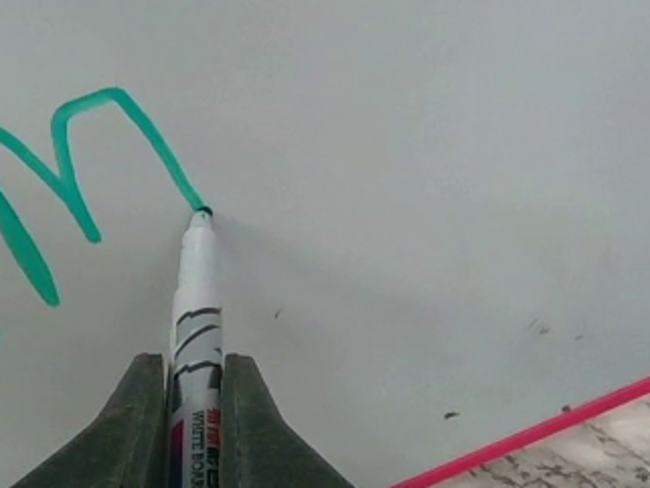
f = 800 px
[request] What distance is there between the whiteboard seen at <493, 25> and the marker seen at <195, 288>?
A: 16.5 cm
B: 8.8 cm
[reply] B
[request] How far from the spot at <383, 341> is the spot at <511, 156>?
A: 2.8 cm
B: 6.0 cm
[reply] B
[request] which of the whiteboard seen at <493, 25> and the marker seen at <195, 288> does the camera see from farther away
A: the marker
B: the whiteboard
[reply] B
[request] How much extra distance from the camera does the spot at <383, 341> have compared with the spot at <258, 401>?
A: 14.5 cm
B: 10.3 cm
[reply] B
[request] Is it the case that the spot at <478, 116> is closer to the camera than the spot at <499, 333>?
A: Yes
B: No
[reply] A
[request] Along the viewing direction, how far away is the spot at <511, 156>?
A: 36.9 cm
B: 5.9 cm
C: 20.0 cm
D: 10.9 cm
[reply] C
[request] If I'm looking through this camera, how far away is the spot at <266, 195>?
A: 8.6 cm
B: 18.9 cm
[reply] B
